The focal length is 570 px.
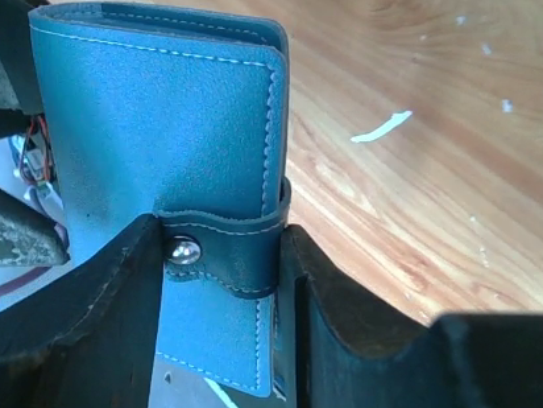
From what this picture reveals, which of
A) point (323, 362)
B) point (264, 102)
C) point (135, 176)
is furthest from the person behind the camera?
point (135, 176)

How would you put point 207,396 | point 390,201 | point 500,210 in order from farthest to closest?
1. point 207,396
2. point 390,201
3. point 500,210

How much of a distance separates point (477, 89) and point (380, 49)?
0.043m

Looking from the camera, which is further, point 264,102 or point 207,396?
point 207,396

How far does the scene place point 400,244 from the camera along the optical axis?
255 millimetres

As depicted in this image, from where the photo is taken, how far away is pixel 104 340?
90 mm

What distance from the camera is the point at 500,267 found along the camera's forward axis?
22.5 cm

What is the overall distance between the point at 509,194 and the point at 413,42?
6.7 centimetres

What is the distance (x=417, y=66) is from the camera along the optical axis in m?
0.220

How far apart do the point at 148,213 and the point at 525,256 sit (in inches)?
5.71

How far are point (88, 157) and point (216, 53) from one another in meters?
0.051

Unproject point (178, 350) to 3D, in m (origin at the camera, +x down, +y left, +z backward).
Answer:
(0.043, 0.028, -0.170)

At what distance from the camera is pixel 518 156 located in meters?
0.205

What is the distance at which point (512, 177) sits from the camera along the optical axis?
0.209 metres

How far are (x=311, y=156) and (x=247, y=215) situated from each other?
14.5cm

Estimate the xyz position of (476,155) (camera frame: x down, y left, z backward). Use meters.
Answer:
(-0.019, -0.077, -0.216)

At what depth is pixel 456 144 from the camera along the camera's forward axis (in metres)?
0.219

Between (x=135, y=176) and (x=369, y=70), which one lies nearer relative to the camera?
(x=135, y=176)

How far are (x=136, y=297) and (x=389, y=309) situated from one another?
0.174 feet

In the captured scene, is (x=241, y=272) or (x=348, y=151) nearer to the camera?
(x=241, y=272)

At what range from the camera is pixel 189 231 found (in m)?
0.140

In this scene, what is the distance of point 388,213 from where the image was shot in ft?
0.832

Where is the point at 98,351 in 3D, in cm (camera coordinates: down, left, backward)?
(2.2, 2.6, -8.7)
